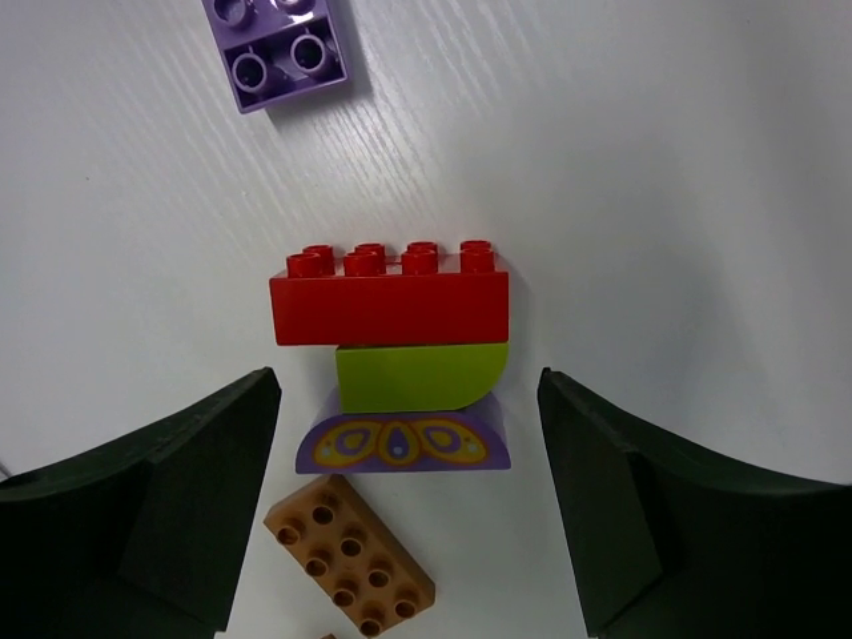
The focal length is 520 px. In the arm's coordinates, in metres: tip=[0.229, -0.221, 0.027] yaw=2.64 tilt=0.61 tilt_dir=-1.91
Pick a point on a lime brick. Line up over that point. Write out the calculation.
Lime brick: at (420, 376)
Where the gripper would land: (407, 385)
Gap right in the picture ≈ 0.004 m
Gap up in the picture ≈ 0.005 m
Picture right, in the arm's axes = (cos(yaw), sin(yaw)) = (cos(2.64), sin(2.64)) = (-0.877, 0.481)
Picture up, in the arm's axes = (-sin(yaw), cos(yaw)) = (-0.481, -0.877)
Move = gap right × picture right + gap up × picture up = 0.004 × (-0.877, 0.481) + 0.005 × (-0.481, -0.877) = (-0.006, -0.002) m
Target = tip + move = (0.229, -0.221) + (-0.006, -0.002) = (0.223, -0.223) m
Distance to move = √((-0.006)² + (-0.002)²) = 0.006 m
Lined up already (within 0.02 m)? 0.006 < 0.02, so yes
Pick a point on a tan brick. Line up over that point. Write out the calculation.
Tan brick: at (349, 553)
Where the gripper would land: (407, 385)
Gap right in the picture ≈ -0.024 m
Gap up in the picture ≈ -0.073 m
Picture right, in the arm's axes = (cos(yaw), sin(yaw)) = (cos(2.64), sin(2.64)) = (-0.877, 0.481)
Picture up, in the arm's axes = (-sin(yaw), cos(yaw)) = (-0.481, -0.877)
Move = gap right × picture right + gap up × picture up = -0.024 × (-0.877, 0.481) + (-0.073) × (-0.481, -0.877) = (0.056, 0.052) m
Target = tip + move = (0.229, -0.221) + (0.056, 0.052) = (0.285, -0.169) m
Distance to move = √(0.056² + 0.052²) = 0.076 m
Lined up already (within 0.02 m)? 0.076 ≥ 0.02, so no
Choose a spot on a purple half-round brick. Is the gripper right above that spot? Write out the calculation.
Purple half-round brick: at (404, 443)
Where the gripper would land: (407, 385)
Gap right in the picture ≈ 0.000 m
Gap up in the picture ≈ -0.016 m
Picture right, in the arm's axes = (cos(yaw), sin(yaw)) = (cos(2.64), sin(2.64)) = (-0.877, 0.481)
Picture up, in the arm's axes = (-sin(yaw), cos(yaw)) = (-0.481, -0.877)
Move = gap right × picture right + gap up × picture up = 0.000 × (-0.877, 0.481) + (-0.016) × (-0.481, -0.877) = (0.008, 0.014) m
Target = tip + move = (0.229, -0.221) + (0.008, 0.014) = (0.237, -0.207) m
Distance to move = √(0.008² + 0.014²) = 0.016 m
Lined up (within 0.02 m)? 0.016 < 0.02, so yes
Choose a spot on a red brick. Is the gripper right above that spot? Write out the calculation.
Red brick: at (390, 300)
Where the gripper would land: (407, 385)
Gap right in the picture ≈ -0.003 m
Gap up in the picture ≈ 0.026 m
Picture right, in the arm's axes = (cos(yaw), sin(yaw)) = (cos(2.64), sin(2.64)) = (-0.877, 0.481)
Picture up, in the arm's axes = (-sin(yaw), cos(yaw)) = (-0.481, -0.877)
Move = gap right × picture right + gap up × picture up = -0.003 × (-0.877, 0.481) + 0.026 × (-0.481, -0.877) = (-0.010, -0.024) m
Target = tip + move = (0.229, -0.221) + (-0.010, -0.024) = (0.219, -0.245) m
Distance to move = √((-0.010)² + (-0.024)²) = 0.026 m
Lined up (within 0.02 m)? 0.026 ≥ 0.02, so no
